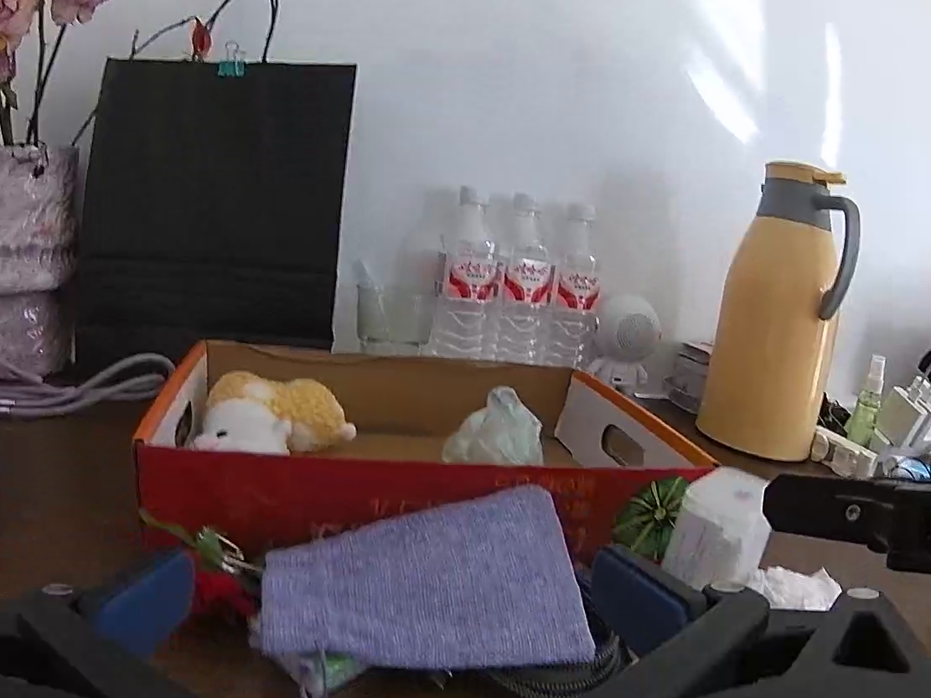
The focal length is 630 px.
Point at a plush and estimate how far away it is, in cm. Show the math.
Location: (305, 404)
Edge pixels: (226, 374), (349, 440)
Span in the image = sqrt((349 - 226)**2 + (440 - 374)**2) = 140 px
Real span ~ 10.3 cm
Depth = focal length * real span / span in the image = 630 * 10.3 / 140 = 46.4 cm
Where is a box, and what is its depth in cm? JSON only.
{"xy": [403, 404], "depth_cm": 53.0}
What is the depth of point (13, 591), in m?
0.262
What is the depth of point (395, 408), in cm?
53.0
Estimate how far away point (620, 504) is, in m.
0.333
